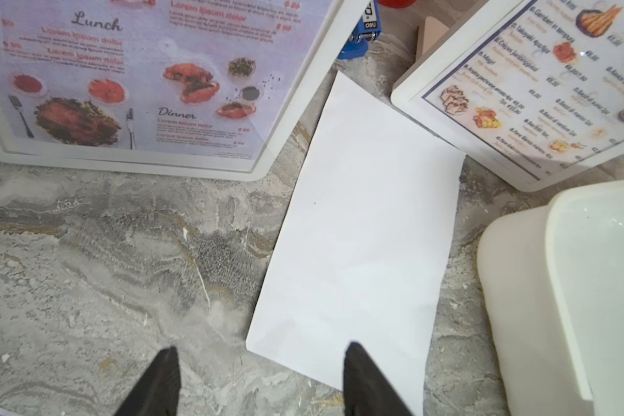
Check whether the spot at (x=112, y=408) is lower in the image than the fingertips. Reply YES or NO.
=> YES.
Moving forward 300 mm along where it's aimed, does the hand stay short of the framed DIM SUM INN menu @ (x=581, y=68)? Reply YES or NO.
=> NO.
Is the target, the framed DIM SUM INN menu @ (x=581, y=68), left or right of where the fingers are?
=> Right.
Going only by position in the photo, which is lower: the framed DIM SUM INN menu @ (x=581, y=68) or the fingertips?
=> The fingertips.
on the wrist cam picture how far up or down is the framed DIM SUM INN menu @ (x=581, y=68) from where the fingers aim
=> Up by 35 mm.
